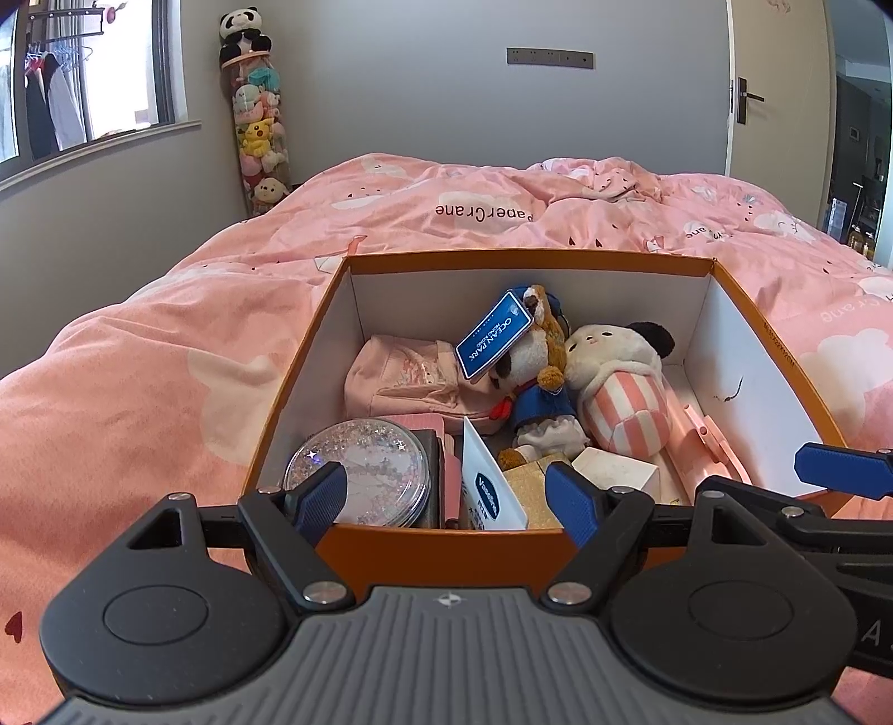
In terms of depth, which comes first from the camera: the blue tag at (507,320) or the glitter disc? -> The nearer one is the glitter disc.
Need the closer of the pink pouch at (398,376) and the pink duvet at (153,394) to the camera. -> The pink duvet is the nearer one.
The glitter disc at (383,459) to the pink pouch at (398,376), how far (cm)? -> 13.1 centimeters or so.
